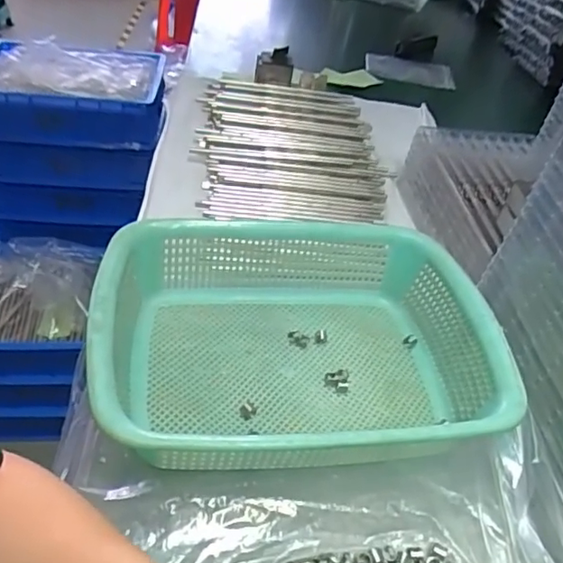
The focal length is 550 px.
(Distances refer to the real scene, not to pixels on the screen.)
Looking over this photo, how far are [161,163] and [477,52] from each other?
36.46 inches

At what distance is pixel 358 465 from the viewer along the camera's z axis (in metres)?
0.402

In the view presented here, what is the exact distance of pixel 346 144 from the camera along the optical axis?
2.531 ft

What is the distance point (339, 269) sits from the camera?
52.2 cm

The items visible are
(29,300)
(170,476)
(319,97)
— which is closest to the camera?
(170,476)

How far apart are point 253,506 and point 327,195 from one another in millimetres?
420

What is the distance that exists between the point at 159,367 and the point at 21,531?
0.173 m

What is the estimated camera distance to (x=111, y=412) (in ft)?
1.063

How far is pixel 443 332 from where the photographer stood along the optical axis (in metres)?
0.477

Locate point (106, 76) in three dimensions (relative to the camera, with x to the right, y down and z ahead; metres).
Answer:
(-0.385, -0.453, 1.200)

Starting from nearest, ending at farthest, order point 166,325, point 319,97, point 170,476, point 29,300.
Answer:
point 170,476
point 166,325
point 319,97
point 29,300

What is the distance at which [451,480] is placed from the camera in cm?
40.4

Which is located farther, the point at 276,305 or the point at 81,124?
the point at 81,124

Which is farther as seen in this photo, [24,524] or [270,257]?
[270,257]

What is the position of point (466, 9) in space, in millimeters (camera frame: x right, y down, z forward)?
(468, -687, 1387)

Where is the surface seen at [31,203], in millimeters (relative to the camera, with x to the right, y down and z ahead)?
(-585, -183, 1270)

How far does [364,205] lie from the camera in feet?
2.278

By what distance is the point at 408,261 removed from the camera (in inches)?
20.33

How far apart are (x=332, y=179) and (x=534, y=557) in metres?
0.478

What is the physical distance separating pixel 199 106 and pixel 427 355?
0.566 metres

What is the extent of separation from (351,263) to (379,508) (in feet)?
0.728

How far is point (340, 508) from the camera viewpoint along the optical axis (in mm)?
370
